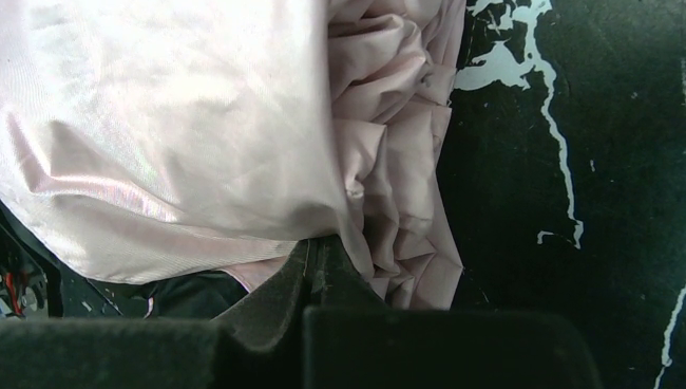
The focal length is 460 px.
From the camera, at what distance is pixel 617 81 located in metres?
0.10

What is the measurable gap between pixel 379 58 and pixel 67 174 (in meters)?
0.08

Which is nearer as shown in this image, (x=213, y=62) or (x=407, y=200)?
(x=213, y=62)

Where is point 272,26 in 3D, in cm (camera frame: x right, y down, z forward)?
(-1.3, -3.2, 8.7)

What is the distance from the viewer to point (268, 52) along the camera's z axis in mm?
89

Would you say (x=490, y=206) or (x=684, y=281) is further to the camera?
(x=490, y=206)

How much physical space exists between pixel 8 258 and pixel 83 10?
357 mm

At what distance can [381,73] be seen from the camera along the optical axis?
107 millimetres

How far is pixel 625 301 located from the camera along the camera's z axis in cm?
10.6

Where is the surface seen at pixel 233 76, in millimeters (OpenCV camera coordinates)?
(-22, -24, 92)

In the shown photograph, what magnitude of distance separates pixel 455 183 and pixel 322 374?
10.0cm

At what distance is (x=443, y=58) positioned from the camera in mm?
117

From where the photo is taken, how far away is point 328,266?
0.361 feet

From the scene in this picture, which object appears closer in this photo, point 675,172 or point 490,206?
point 675,172

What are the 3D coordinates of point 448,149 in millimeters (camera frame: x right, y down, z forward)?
(29, -12, 124)

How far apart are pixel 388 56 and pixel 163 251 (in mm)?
75

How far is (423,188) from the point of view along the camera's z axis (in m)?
0.12

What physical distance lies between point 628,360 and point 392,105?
0.273 feet

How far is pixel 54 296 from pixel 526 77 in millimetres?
358

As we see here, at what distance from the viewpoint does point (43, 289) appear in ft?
1.11

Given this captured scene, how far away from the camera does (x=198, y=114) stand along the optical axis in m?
0.10
